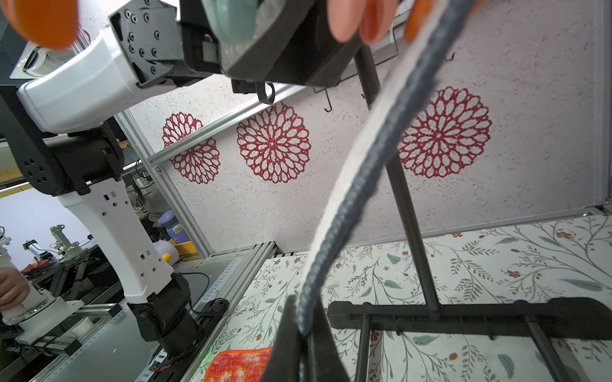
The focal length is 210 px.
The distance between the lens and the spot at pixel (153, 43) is 0.185 meters.
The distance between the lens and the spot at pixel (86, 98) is 0.236 meters.
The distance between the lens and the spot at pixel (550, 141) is 0.384 meters.
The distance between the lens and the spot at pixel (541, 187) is 0.416 meters.
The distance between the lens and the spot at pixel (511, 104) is 0.381 meters.
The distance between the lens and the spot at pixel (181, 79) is 0.219 meters.
